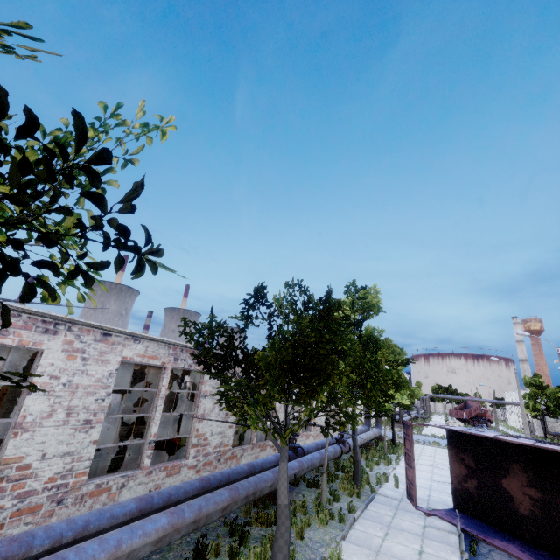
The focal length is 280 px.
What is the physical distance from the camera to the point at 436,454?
23.0 m

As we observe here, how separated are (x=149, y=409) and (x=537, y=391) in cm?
5656

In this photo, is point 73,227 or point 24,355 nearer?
point 73,227

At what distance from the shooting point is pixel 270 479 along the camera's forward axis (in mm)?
9062

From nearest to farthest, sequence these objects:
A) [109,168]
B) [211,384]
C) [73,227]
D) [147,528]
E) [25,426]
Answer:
[73,227] → [109,168] → [147,528] → [25,426] → [211,384]

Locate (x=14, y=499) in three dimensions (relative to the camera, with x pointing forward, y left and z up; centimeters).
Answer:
(614, 583, -481)

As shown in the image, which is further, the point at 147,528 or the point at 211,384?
the point at 211,384

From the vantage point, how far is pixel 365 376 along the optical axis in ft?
24.5

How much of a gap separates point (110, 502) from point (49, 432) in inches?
114

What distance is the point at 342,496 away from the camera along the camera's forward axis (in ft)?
38.1

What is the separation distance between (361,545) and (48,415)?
30.0 feet

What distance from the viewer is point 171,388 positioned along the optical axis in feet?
44.3

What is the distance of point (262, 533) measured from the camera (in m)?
8.10

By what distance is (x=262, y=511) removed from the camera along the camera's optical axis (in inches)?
373

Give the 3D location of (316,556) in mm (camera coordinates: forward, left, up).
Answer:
(7277, -944, -7175)

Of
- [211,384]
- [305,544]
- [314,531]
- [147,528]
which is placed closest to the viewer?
[147,528]

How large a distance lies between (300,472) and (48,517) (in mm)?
7770

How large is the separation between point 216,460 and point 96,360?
6.89m

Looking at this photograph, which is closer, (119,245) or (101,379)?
(119,245)

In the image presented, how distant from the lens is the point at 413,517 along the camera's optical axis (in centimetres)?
1029

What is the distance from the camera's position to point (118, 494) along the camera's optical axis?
807 centimetres

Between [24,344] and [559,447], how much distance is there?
1502 cm

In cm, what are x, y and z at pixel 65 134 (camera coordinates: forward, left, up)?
(233, 179, 121)
